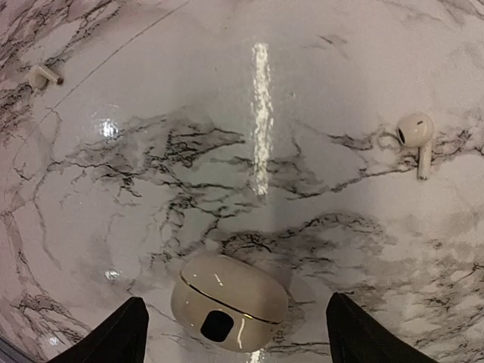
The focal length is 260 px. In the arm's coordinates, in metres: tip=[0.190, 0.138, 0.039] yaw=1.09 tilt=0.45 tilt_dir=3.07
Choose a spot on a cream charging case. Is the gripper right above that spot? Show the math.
Cream charging case: pixel (225, 300)
Going straight down, the gripper lands at: (242, 301)
Offset right in the image ~ -0.007 m
Offset up in the image ~ 0.000 m
Image right, in the arm's axes = (cos(yaw), sin(yaw)) = (cos(1.09), sin(1.09)) = (0.462, 0.887)
Image up, in the arm's axes = (-sin(yaw), cos(yaw)) = (-0.887, 0.462)
Move = offset right * image right + offset up * image up = -0.007 * (0.462, 0.887) + 0.000 * (-0.887, 0.462) = (-0.003, -0.006) m
New position = tip + move = (0.190, 0.138) + (-0.003, -0.006) = (0.187, 0.132) m
Distance to move = sqrt((-0.003)**2 + (-0.006)**2) = 0.007 m
Lined up (within 0.02 m)? 0.007 < 0.02, so yes
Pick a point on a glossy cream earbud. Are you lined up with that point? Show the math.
Glossy cream earbud: pixel (39, 75)
Going straight down, the gripper lands at: (242, 301)
Offset right in the image ~ -0.142 m
Offset up in the image ~ 0.123 m
Image right, in the arm's axes = (cos(yaw), sin(yaw)) = (cos(1.09), sin(1.09)) = (0.462, 0.887)
Image up, in the arm's axes = (-sin(yaw), cos(yaw)) = (-0.887, 0.462)
Move = offset right * image right + offset up * image up = -0.142 * (0.462, 0.887) + 0.123 * (-0.887, 0.462) = (-0.175, -0.069) m
New position = tip + move = (0.190, 0.138) + (-0.175, -0.069) = (0.015, 0.069) m
Distance to move = sqrt((-0.175)**2 + (-0.069)**2) = 0.188 m
Lined up (within 0.02 m)? 0.188 >= 0.02, so no
